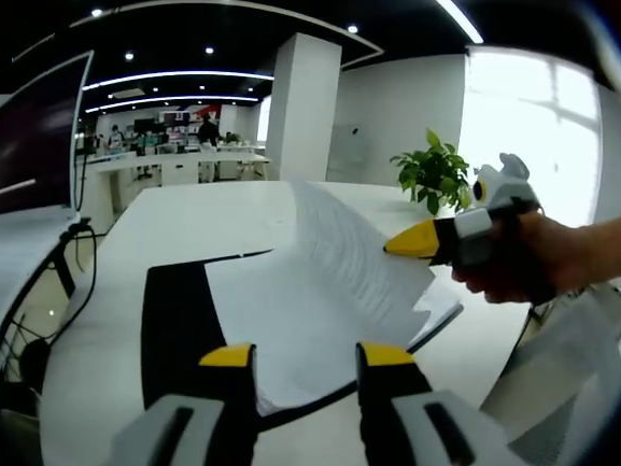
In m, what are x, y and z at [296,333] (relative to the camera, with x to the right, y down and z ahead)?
(-0.017, 0.124, 0.262)

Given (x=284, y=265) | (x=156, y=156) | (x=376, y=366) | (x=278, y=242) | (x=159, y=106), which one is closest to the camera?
(x=376, y=366)

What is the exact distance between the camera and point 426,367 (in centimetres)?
22.2

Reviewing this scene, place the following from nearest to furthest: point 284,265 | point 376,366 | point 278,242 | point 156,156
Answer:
point 376,366, point 284,265, point 278,242, point 156,156

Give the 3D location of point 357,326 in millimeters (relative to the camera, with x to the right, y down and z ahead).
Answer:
(63, 124, 277)

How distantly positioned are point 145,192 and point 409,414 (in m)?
1.094

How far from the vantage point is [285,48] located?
8.020 ft

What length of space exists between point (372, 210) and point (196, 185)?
0.779 m

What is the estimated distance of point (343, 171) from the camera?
367.0cm

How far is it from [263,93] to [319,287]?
278.94 inches

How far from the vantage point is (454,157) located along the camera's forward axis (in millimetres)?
819

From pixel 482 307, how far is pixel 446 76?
3.006m

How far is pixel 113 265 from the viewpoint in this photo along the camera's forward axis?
0.318 metres

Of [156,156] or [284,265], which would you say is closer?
[284,265]

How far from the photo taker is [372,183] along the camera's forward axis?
320.2 centimetres

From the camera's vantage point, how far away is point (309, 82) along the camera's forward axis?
8.334ft

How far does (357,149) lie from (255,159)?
171.9cm

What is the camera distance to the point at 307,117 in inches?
108.28

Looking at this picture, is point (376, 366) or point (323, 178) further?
point (323, 178)

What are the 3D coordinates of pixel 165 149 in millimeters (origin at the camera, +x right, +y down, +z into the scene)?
(-2611, -1546, 3280)

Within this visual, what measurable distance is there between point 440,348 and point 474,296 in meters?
0.203

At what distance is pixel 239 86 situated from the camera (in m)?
5.452

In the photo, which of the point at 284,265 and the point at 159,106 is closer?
the point at 284,265
